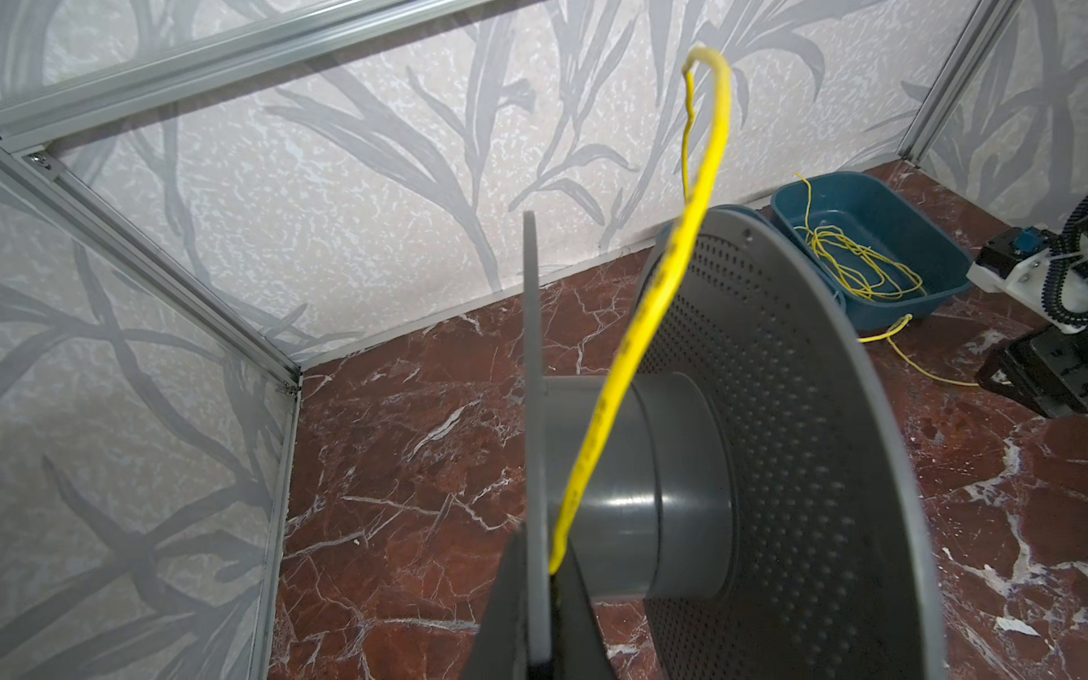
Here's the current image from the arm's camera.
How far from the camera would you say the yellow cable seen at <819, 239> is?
around 57.8 centimeters

